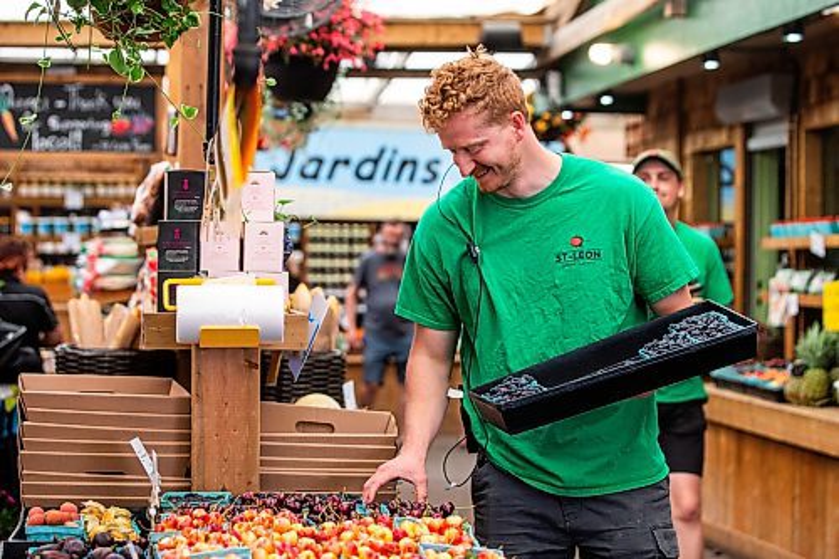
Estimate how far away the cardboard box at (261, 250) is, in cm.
459.0
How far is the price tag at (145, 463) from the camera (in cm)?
404.3
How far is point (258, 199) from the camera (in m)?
4.656
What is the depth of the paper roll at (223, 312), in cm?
427.7
